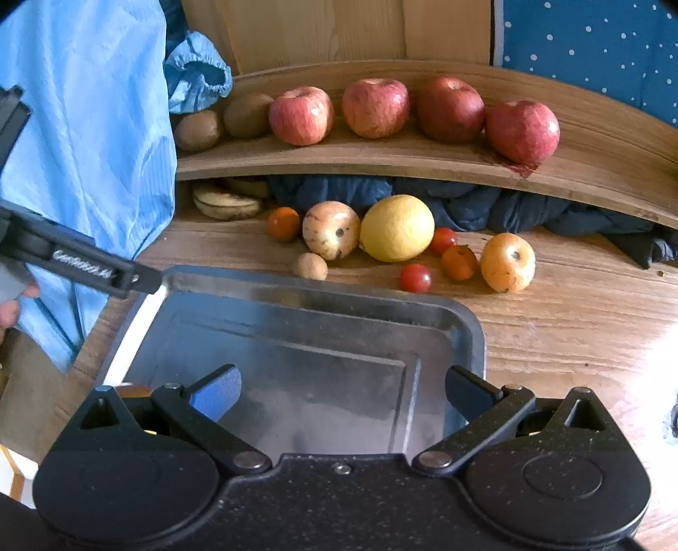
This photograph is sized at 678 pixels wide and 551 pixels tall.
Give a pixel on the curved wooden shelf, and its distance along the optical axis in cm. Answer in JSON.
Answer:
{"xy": [423, 159], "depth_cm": 25.4}

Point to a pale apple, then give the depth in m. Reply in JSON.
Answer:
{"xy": [332, 229], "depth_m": 0.254}

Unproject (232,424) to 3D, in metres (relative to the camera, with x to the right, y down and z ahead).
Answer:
(-0.079, 0.093, 0.203)

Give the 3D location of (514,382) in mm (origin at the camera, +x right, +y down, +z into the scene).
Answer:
(121, 63, 196)

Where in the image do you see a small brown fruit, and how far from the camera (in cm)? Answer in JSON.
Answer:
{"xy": [310, 266], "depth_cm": 25.7}

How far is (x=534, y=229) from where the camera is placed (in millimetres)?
280

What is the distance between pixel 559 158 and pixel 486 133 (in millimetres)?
85

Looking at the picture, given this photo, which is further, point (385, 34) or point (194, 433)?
point (385, 34)

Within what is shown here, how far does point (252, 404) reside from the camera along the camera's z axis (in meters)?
0.212

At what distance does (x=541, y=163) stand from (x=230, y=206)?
319mm

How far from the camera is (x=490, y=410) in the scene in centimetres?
7.6

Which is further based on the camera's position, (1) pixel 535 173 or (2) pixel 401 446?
(1) pixel 535 173

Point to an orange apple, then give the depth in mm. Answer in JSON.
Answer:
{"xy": [507, 262], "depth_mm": 217}

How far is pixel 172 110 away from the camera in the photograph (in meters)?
0.284

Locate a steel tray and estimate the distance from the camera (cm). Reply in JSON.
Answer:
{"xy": [321, 334], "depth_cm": 24.0}

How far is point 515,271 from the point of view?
21.5 centimetres

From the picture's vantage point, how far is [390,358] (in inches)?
8.71

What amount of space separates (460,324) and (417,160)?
0.144 meters

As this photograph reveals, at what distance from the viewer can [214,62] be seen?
258 millimetres

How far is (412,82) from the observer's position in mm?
271

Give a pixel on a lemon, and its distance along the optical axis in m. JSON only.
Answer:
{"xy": [397, 227], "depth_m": 0.238}

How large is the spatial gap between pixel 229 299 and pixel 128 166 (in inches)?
7.55

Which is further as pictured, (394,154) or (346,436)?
(394,154)
